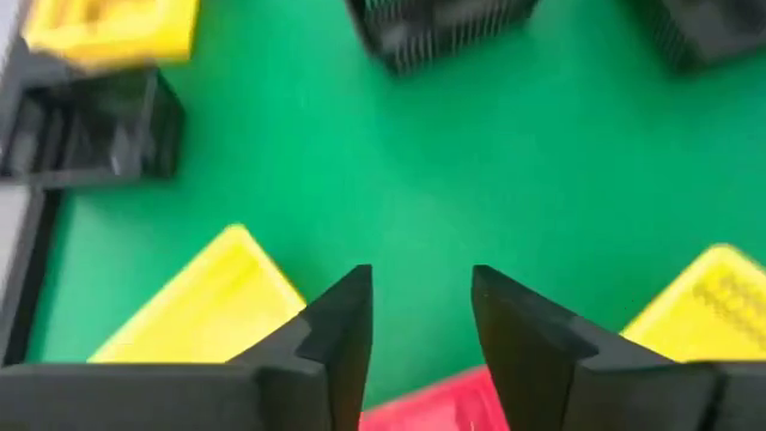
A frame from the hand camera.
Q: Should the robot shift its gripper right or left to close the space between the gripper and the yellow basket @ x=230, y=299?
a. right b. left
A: b. left
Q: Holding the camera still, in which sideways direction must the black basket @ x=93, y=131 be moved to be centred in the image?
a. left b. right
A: b. right
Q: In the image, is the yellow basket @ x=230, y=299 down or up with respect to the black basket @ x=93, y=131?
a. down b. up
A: a. down
